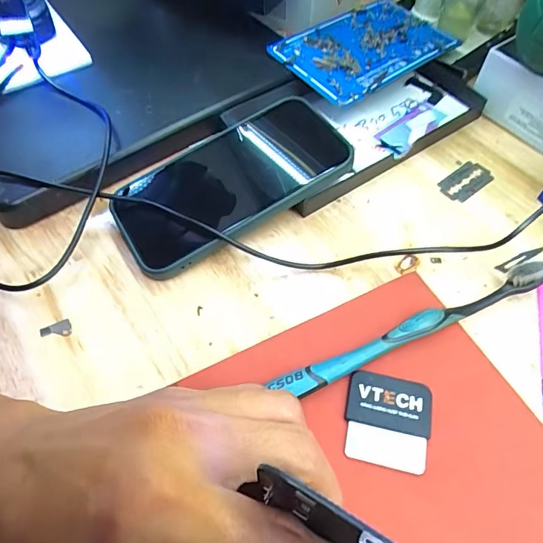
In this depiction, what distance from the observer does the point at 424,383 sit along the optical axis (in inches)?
8.65

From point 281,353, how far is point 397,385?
6.0 centimetres

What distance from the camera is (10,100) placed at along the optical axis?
316 mm

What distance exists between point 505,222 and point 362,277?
102 millimetres

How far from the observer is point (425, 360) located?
22.6cm

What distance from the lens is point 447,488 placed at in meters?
0.20

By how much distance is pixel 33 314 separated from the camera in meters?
0.25

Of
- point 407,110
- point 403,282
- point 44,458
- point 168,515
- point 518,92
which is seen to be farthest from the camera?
point 407,110

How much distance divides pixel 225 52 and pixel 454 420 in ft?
1.06

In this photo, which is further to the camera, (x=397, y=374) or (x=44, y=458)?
(x=397, y=374)

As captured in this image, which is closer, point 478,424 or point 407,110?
point 478,424

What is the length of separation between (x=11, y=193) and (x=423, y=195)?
0.27 m

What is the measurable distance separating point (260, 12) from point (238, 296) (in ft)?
0.71

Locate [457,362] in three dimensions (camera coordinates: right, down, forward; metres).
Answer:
(0.096, 0.047, 0.227)

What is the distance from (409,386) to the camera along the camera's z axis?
219 mm

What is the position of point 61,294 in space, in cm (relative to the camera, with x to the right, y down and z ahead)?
(-12.3, 1.3, 25.7)

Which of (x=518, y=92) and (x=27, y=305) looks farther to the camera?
(x=518, y=92)

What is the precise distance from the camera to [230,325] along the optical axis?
0.25 meters

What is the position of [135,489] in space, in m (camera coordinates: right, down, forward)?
(-0.040, 0.063, 0.129)

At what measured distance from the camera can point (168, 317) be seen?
0.25 m

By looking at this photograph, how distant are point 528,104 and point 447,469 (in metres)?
0.25

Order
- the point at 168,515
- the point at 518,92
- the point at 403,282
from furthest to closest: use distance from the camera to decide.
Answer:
the point at 518,92 > the point at 403,282 > the point at 168,515

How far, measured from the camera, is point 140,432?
14.4 centimetres
